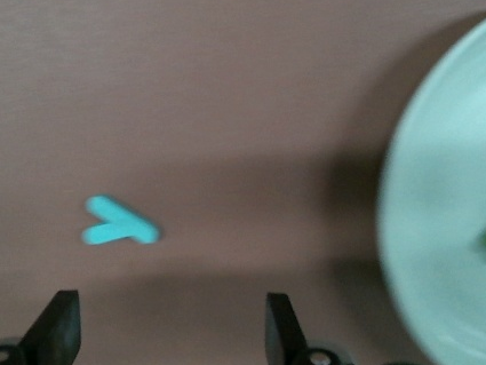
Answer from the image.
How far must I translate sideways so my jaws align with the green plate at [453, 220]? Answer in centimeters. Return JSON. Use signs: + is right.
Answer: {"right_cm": 13.2}
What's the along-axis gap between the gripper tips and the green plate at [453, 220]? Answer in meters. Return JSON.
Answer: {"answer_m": 0.050}
